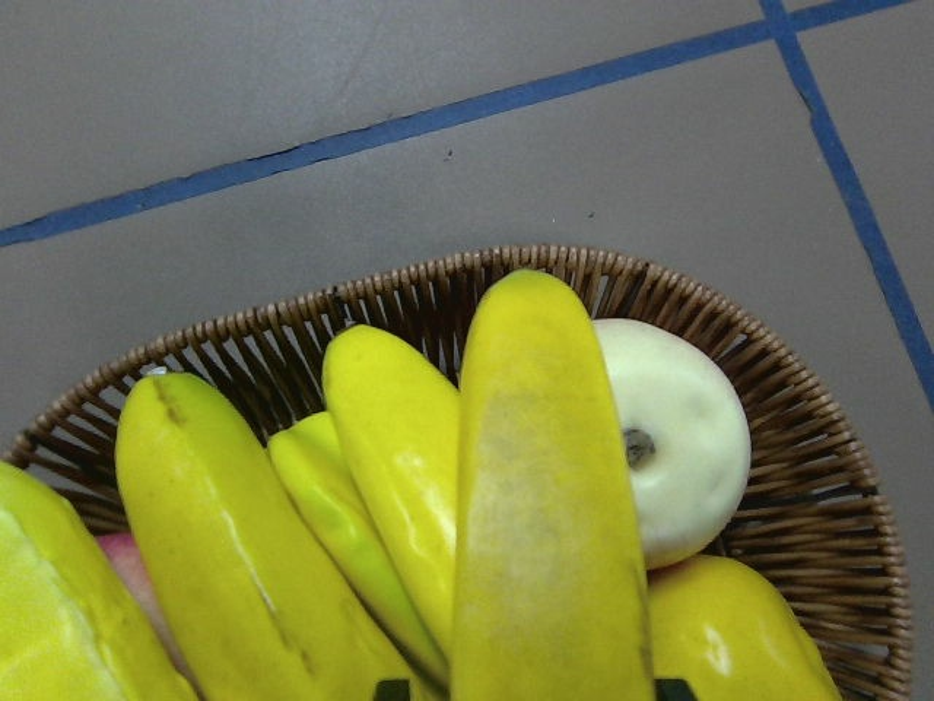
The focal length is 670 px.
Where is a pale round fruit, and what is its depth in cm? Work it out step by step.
Position in the image: (682, 416)
Opposite edges: (661, 329), (708, 544)
Apparent span = sqrt((708 - 661)^2 + (544 - 329)^2) = 220 px
Real span: about 6.3 cm
Depth = focal length * real span / apparent span = 670 * 6.3 / 220 = 19.2 cm
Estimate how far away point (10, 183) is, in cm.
27.8
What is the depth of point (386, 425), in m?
0.178
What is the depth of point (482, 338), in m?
0.165
